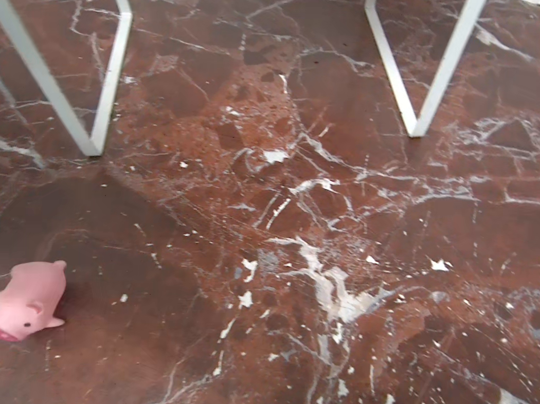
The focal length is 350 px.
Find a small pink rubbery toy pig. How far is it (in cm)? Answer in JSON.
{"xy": [25, 302], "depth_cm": 20.7}
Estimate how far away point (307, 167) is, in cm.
29.9
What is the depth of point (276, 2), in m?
0.42
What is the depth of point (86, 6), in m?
0.41
